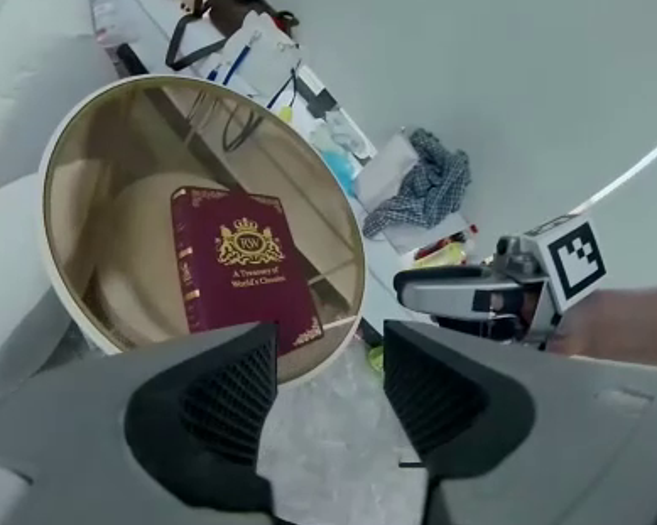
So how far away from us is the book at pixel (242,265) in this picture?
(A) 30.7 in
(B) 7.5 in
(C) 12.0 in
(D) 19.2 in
C
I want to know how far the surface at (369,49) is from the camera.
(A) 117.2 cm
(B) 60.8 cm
B
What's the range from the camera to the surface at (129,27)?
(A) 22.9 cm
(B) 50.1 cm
B
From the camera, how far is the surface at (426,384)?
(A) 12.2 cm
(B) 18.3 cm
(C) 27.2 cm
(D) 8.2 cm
D
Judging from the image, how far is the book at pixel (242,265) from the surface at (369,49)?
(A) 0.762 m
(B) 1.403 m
A
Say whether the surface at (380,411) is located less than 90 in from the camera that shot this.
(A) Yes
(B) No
A
